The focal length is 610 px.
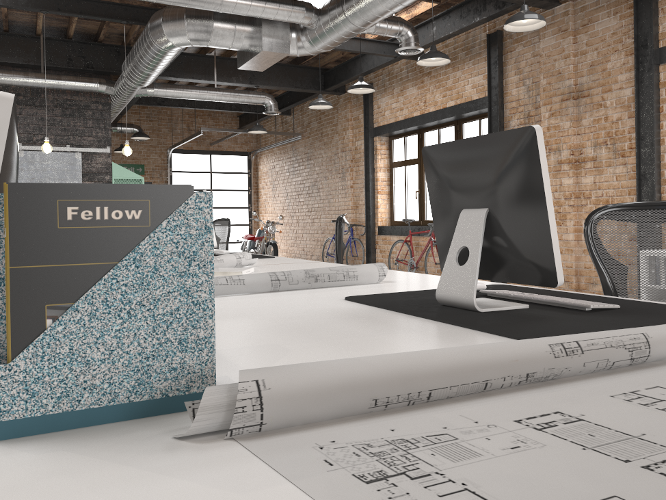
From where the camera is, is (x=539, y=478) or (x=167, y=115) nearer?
(x=539, y=478)

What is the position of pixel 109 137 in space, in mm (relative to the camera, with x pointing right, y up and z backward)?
(-3812, 1921, -10240)

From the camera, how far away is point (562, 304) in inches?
66.6

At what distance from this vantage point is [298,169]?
14.2 m

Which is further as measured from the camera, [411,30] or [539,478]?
[411,30]

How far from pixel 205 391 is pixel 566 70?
7.34m

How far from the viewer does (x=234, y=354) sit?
1.19 metres

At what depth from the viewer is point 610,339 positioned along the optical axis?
1014 mm

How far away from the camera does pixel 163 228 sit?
817 mm

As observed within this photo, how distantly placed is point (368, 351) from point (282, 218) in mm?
12506

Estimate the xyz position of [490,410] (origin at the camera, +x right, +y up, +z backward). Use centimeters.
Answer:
(21, -21, -82)

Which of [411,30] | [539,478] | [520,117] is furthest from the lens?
[520,117]

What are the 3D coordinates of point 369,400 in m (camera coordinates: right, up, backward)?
(0.05, -0.20, -0.80)

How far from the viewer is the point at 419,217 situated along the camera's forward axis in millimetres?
10379

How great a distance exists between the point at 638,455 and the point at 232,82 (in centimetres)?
1093

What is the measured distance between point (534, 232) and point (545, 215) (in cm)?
6

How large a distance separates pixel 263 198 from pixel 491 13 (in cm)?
974

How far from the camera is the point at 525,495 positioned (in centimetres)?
57

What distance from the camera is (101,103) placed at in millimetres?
10164

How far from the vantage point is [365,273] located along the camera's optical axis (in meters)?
2.42

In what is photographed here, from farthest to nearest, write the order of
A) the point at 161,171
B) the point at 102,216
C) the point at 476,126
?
the point at 161,171, the point at 476,126, the point at 102,216

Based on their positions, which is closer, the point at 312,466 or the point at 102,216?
the point at 312,466

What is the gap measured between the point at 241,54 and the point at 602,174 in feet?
14.5
